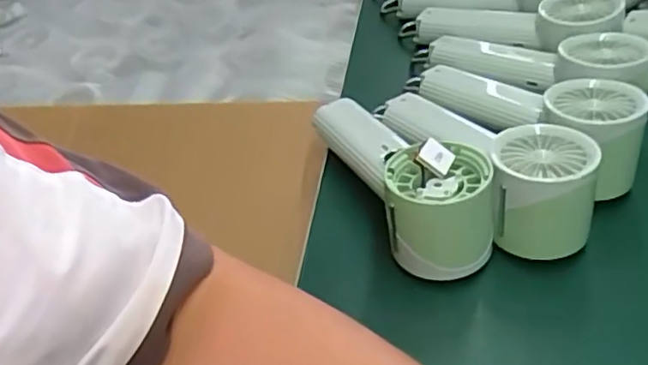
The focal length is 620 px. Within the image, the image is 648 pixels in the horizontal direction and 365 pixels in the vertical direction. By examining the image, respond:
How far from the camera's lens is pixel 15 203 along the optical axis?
0.242 metres

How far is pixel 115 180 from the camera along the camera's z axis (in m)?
0.307

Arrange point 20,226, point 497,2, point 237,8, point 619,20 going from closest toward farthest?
point 20,226 → point 619,20 → point 497,2 → point 237,8

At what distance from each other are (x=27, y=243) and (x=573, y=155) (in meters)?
0.294

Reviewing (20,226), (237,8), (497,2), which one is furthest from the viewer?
(237,8)

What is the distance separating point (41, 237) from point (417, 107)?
305mm

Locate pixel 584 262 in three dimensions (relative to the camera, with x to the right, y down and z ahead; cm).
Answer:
(15.9, 4.9, 37.8)

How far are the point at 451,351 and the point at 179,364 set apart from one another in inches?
6.66

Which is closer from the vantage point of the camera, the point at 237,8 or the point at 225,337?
the point at 225,337

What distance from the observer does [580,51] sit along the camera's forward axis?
0.447 m

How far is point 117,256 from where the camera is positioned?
266mm

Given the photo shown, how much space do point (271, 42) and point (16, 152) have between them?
54.2 centimetres

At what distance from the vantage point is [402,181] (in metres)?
0.381

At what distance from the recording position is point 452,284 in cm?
38.0

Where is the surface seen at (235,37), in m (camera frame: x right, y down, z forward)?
(-0.117, -0.192, 0.817)

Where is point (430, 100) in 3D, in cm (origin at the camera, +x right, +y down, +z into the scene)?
(8.3, -6.4, 48.2)

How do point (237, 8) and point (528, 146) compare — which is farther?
point (237, 8)

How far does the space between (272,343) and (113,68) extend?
0.569 metres

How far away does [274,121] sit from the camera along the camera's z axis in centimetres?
55.1

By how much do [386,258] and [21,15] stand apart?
71.1 centimetres

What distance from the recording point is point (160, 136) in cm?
57.7

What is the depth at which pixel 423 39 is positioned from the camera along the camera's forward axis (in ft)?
1.879

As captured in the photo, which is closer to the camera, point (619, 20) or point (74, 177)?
point (74, 177)
